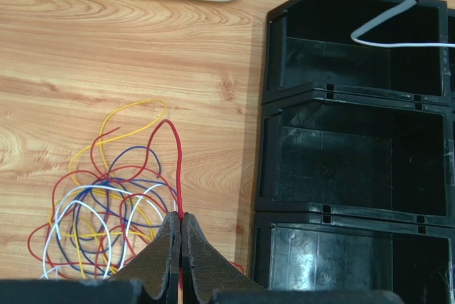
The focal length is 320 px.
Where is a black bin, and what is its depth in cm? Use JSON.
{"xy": [355, 156], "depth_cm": 38.5}
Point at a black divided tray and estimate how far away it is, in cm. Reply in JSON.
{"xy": [320, 252], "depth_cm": 36.4}
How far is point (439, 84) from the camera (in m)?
0.323
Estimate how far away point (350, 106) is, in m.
0.320
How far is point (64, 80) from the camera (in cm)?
38.1
